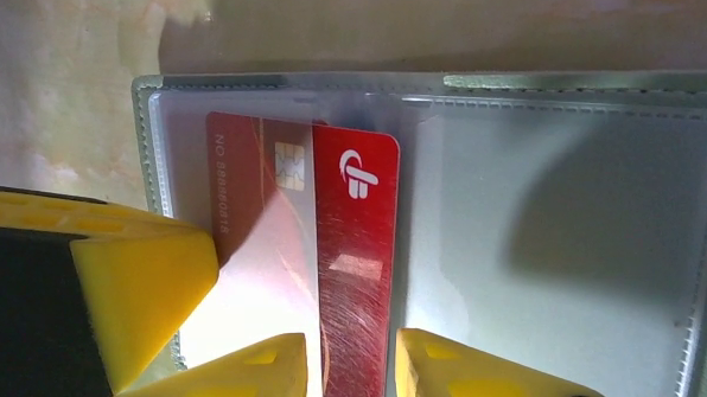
How far the fingers are from the red card?
A) 3 cm
B) 2 cm
B) 2 cm
